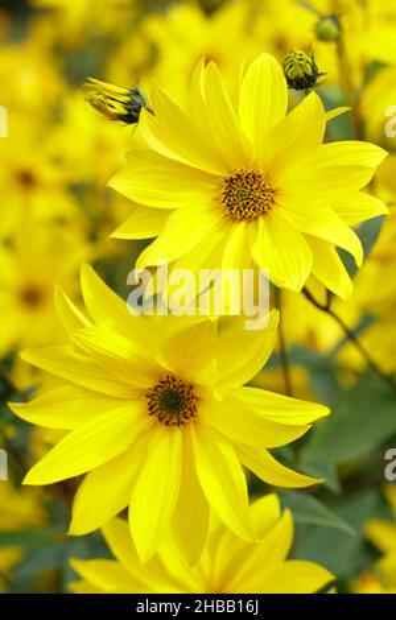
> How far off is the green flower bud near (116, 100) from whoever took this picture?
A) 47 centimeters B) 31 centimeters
A)
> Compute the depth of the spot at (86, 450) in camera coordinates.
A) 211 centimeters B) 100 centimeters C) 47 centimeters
C)
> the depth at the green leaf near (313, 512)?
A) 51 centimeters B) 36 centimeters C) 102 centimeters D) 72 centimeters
A)
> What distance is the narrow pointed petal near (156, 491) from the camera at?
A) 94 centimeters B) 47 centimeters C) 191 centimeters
B)
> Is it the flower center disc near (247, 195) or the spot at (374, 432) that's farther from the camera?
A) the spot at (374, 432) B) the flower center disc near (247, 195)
A)
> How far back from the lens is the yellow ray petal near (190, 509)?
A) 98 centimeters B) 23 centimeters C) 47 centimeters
C)
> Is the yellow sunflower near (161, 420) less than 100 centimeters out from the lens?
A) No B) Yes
B)
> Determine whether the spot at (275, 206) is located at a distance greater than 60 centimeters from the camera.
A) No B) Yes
A)
